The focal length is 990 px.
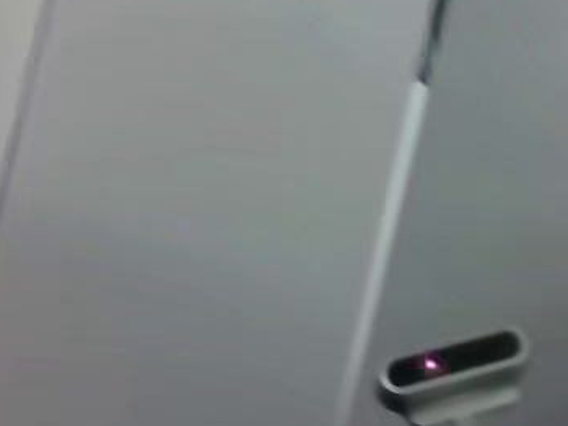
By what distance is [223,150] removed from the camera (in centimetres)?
96.6

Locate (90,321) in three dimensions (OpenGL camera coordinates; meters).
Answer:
(-0.186, -0.104, -0.952)

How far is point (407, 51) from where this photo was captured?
3.256 feet

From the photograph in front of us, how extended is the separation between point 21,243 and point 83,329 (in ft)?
0.335

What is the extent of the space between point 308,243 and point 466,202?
0.257 m

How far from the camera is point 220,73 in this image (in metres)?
0.965

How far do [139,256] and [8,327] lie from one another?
0.460ft

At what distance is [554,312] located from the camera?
3.793 ft

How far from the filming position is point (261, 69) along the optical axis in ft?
3.179

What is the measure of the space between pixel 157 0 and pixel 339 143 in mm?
227

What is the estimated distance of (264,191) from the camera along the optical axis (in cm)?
97.2

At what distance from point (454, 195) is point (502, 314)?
5.74 inches

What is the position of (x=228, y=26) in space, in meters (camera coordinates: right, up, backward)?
(-0.054, 0.183, -0.965)

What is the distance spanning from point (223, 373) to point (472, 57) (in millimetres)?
485

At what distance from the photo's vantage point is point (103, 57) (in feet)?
3.136

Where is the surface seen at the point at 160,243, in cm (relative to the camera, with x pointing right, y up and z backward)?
(-12.0, -2.9, -95.9)

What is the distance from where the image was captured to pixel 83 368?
0.951 meters

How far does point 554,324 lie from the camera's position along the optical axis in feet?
3.790
